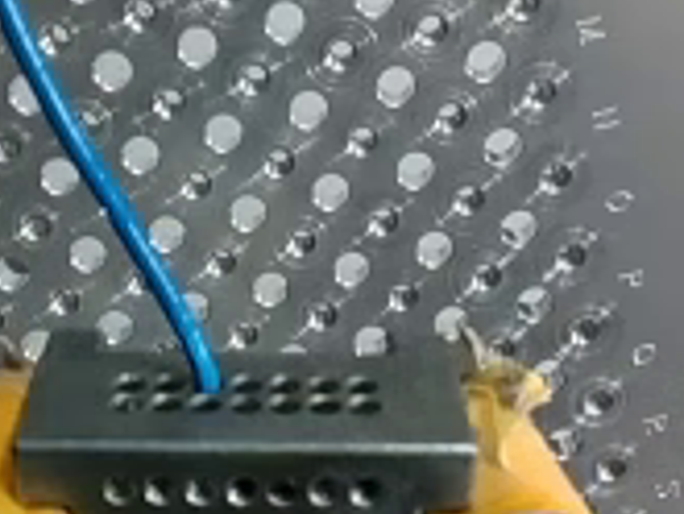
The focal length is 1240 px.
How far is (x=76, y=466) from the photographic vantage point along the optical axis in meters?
0.11

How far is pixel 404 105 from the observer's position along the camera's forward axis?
12.44 inches

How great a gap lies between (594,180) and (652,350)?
0.05m

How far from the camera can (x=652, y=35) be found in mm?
311

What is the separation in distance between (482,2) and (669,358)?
110mm

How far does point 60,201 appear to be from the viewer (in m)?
0.30

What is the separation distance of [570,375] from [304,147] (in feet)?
0.32

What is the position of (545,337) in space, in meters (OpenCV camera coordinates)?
(0.055, 0.022, 0.341)

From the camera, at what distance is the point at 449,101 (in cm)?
31.6

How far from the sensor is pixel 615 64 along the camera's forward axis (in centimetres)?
31.3

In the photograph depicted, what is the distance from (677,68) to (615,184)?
3.1 cm

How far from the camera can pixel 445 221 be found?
32.8 centimetres

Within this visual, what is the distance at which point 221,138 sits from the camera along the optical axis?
0.32m

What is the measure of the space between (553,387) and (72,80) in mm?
152

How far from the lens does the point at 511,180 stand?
0.32 meters

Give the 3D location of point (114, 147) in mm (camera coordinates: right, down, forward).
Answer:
(-58, -28, 316)

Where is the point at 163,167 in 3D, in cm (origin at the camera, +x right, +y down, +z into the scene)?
(-4.6, -2.3, 31.9)
